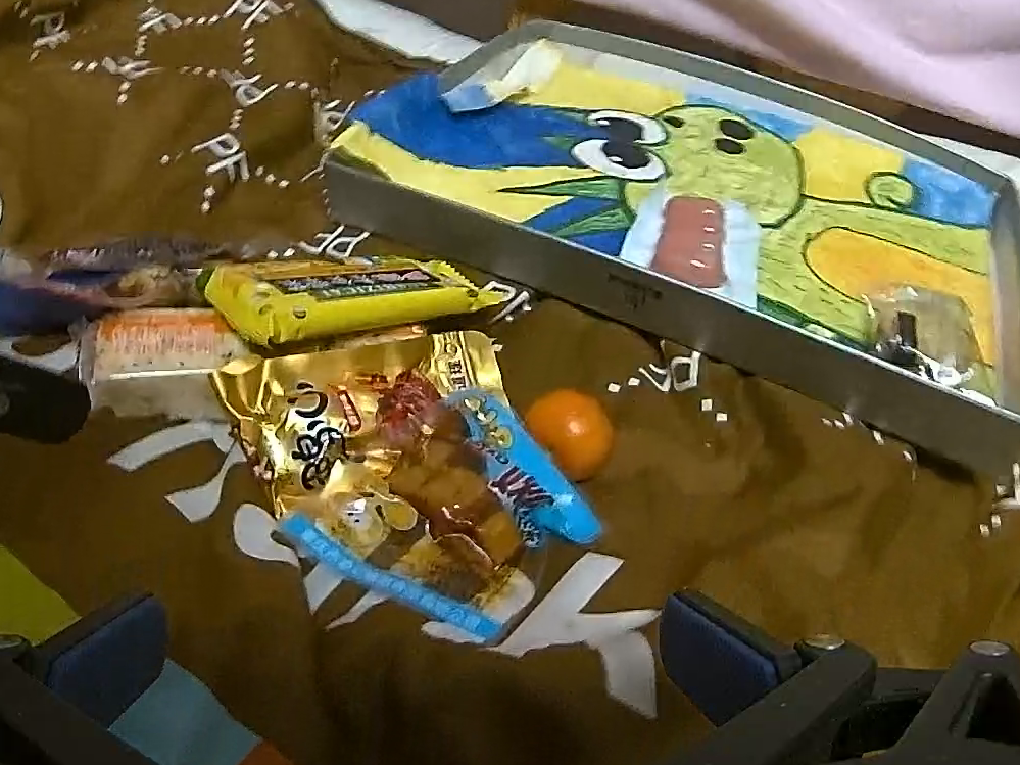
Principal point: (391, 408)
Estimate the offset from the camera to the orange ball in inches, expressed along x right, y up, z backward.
(2.1, -0.2, -10.2)
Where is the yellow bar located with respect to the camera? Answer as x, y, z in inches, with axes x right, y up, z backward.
(-1.0, 1.5, -10.3)
